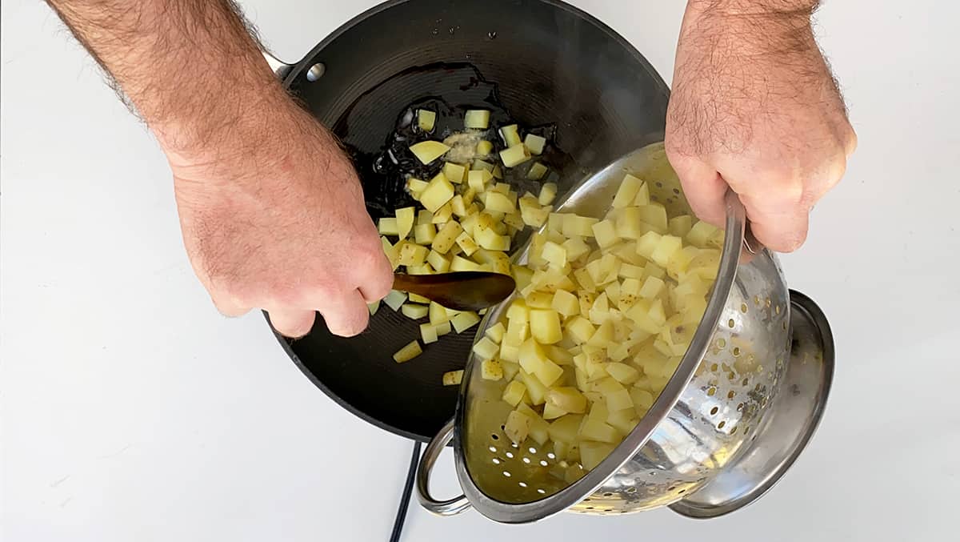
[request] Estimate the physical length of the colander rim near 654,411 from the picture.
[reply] 0.228 meters
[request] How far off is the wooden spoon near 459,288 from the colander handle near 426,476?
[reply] 0.154 meters
